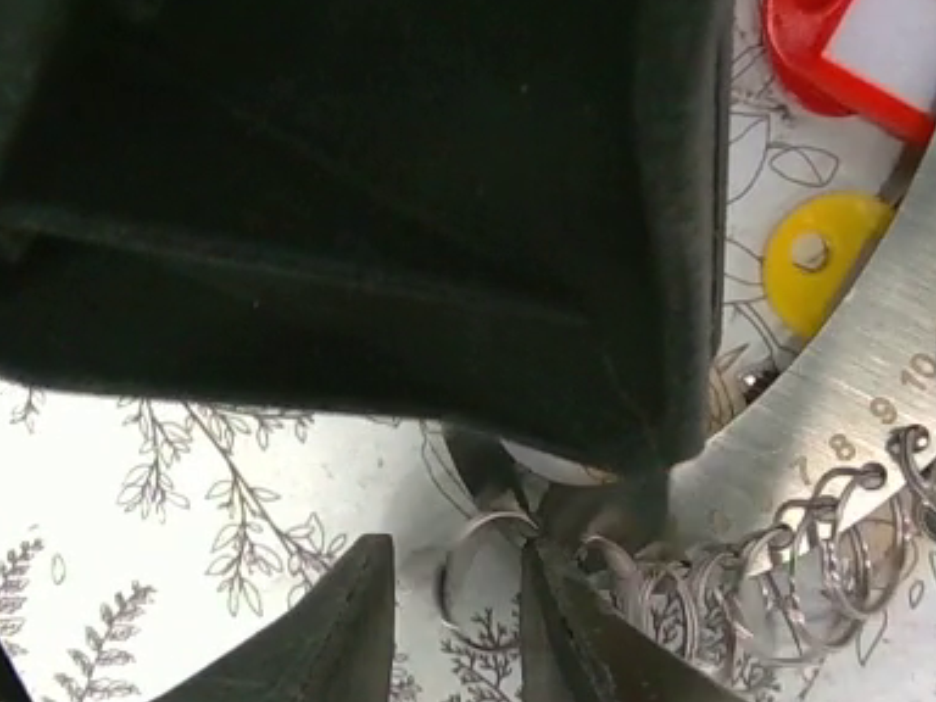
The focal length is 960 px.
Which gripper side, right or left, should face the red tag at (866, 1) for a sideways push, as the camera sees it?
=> right
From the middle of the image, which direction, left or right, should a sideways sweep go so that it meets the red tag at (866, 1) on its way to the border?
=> right
